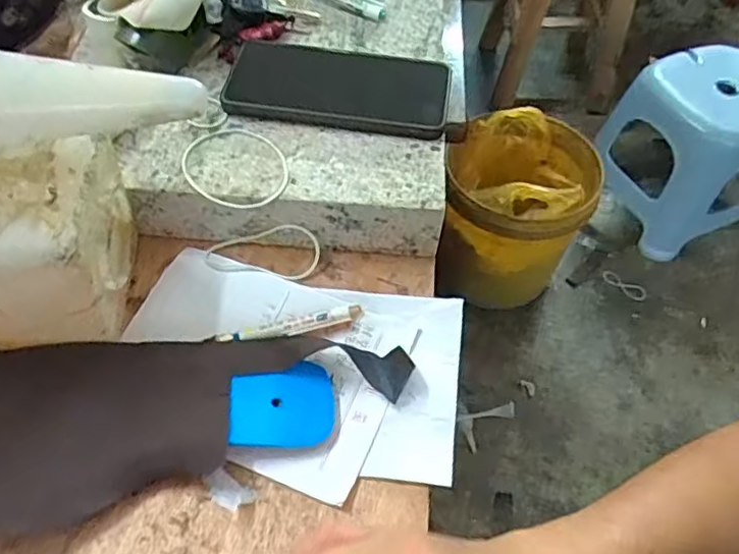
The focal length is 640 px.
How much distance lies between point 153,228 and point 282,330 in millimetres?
132

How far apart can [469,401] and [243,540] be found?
850 mm

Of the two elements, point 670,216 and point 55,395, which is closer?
point 55,395

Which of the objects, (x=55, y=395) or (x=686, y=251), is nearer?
(x=55, y=395)

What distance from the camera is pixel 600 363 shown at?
123.4cm

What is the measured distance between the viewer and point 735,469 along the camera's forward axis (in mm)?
370

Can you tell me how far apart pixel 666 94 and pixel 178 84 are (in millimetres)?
1146

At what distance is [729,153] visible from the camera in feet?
4.114

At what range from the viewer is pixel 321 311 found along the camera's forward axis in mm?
422

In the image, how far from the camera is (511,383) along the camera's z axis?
1.188 metres

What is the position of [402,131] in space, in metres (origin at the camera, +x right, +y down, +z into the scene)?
(0.023, -0.102, 0.452)

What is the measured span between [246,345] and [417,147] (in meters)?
0.184

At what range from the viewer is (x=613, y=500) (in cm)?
36.1

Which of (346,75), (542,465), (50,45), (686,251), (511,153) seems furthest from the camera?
(686,251)

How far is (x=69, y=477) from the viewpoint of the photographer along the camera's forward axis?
34.9cm

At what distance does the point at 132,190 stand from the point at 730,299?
4.197ft

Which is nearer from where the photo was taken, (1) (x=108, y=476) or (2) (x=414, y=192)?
(1) (x=108, y=476)

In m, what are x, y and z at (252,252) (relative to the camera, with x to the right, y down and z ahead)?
(-0.086, -0.018, 0.461)

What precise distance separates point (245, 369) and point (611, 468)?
910 mm

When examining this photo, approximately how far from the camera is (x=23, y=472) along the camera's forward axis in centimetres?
34.5

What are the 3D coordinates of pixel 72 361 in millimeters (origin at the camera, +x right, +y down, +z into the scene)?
(-179, 51, 374)

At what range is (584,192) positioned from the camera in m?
1.082

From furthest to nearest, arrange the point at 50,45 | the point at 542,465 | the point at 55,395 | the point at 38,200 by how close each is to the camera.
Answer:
the point at 542,465
the point at 50,45
the point at 55,395
the point at 38,200
